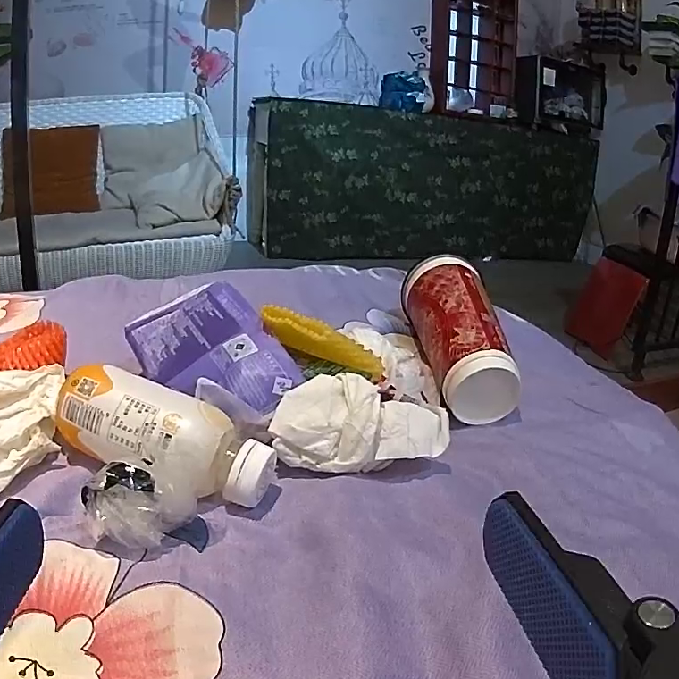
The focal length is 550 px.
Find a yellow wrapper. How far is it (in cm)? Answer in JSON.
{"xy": [322, 341], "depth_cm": 39.1}
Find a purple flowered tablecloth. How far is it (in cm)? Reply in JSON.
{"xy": [354, 641], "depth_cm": 22.0}
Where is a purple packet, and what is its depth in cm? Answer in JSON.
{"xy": [211, 344], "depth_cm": 41.6}
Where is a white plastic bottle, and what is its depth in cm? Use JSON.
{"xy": [157, 431], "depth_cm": 31.5}
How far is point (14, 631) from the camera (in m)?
0.215
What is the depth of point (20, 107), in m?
0.852
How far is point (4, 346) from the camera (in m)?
0.427
